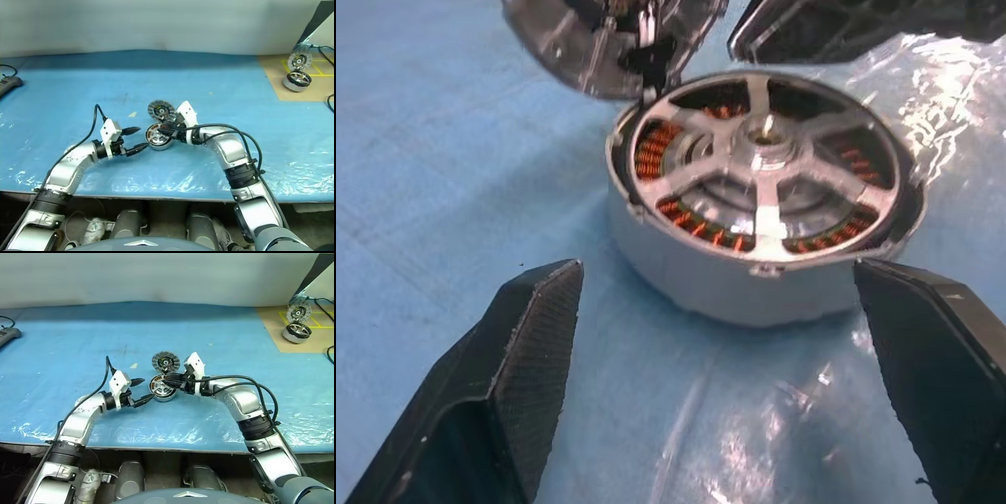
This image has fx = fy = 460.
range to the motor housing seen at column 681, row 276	0.114m.
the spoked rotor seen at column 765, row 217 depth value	0.117m.
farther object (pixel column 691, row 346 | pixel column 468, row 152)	Pixel column 468, row 152.
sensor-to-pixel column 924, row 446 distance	0.077m.
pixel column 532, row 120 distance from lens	0.195m.
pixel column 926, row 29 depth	0.125m.
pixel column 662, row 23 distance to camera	0.142m.
